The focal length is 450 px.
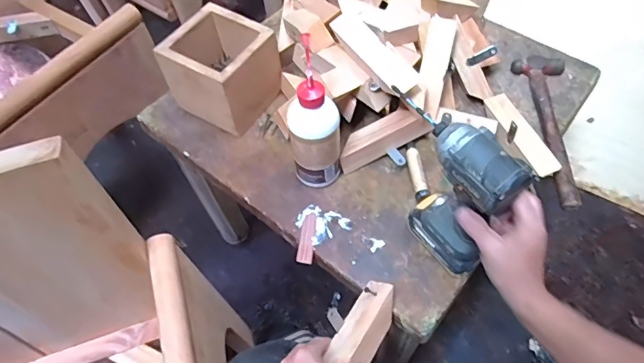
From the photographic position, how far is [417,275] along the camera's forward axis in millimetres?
639

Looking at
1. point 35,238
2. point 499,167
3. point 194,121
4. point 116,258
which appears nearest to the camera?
point 499,167

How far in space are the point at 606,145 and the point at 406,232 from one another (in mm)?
922

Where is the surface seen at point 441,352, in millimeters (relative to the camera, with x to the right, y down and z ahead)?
(291, 412, 1080)

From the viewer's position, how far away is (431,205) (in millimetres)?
636

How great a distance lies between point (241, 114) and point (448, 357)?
0.760m

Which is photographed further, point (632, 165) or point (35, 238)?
point (632, 165)

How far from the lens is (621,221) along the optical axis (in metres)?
1.233

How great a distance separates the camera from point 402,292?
24.76 inches

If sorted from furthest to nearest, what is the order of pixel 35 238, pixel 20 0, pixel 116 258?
1. pixel 20 0
2. pixel 116 258
3. pixel 35 238

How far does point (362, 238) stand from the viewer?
0.676 meters

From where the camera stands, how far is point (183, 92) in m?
0.785

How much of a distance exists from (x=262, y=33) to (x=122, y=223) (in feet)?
1.197

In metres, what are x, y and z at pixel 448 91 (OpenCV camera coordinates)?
(0.224, -0.159, 0.776)

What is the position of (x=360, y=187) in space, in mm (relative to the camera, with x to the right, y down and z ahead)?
(63, 10, 719)

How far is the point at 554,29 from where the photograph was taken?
128.7cm

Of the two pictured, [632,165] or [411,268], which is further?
[632,165]

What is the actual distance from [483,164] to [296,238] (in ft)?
1.052

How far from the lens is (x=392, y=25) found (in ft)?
2.467

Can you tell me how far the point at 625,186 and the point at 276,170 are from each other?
1.083m

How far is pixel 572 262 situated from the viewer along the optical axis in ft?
3.884

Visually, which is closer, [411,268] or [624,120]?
[411,268]

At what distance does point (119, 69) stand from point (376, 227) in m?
0.629
